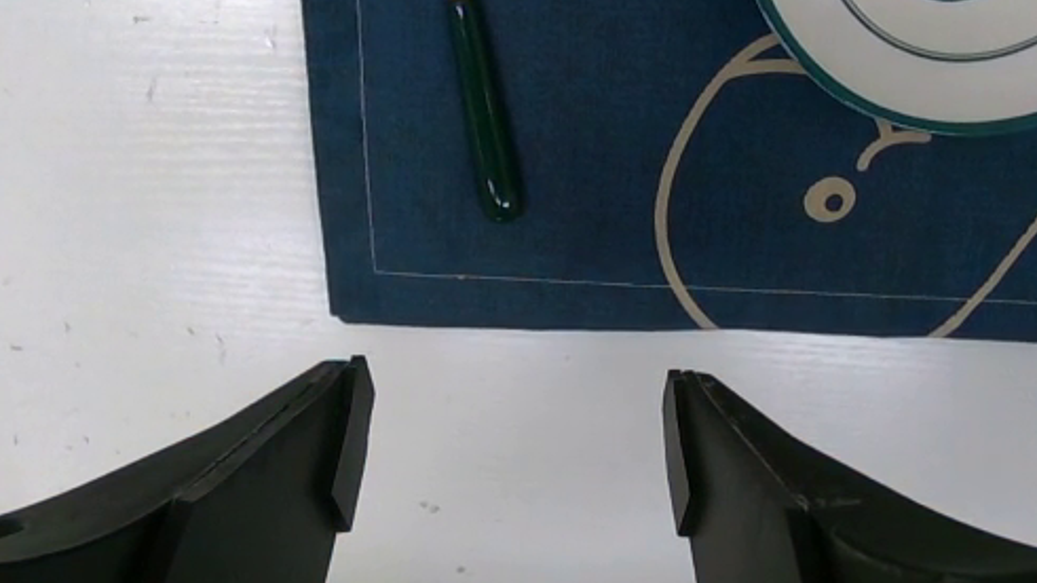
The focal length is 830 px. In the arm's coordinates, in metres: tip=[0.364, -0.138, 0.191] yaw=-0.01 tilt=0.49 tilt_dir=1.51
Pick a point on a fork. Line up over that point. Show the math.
Fork: pixel (499, 189)
Going straight down, the gripper lands at: (518, 155)
Offset right in the picture ≈ -0.007 m
Offset up in the picture ≈ -0.012 m
Picture right, in the arm's axes = (cos(yaw), sin(yaw)) = (cos(-0.01), sin(-0.01)) = (1.000, -0.010)
Picture up, in the arm's axes = (-sin(yaw), cos(yaw)) = (0.010, 1.000)
Move = offset right × picture right + offset up × picture up = -0.007 × (1.000, -0.010) + (-0.012) × (0.010, 1.000) = (-0.007, -0.012) m
Goal = tip + move = (0.364, -0.138) + (-0.007, -0.012) = (0.357, -0.150) m
Length of the move = √((-0.007)² + (-0.012)²) = 0.014 m
Already lined up (within 0.02 m)? 0.014 < 0.02, so yes
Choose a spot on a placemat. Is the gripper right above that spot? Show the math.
Placemat: pixel (706, 191)
Going straight down, the gripper lands at: (518, 155)
Offset right in the picture ≈ 0.072 m
Offset up in the picture ≈ -0.013 m
Picture right, in the arm's axes = (cos(yaw), sin(yaw)) = (cos(-0.01), sin(-0.01)) = (1.000, -0.010)
Picture up, in the arm's axes = (-sin(yaw), cos(yaw)) = (0.010, 1.000)
Move = offset right × picture right + offset up × picture up = 0.072 × (1.000, -0.010) + (-0.013) × (0.010, 1.000) = (0.072, -0.014) m
Goal = tip + move = (0.364, -0.138) + (0.072, -0.014) = (0.436, -0.152) m
Length of the move = √(0.072² + (-0.014)²) = 0.073 m
Lined up (within 0.02 m)? 0.073 ≥ 0.02, so no
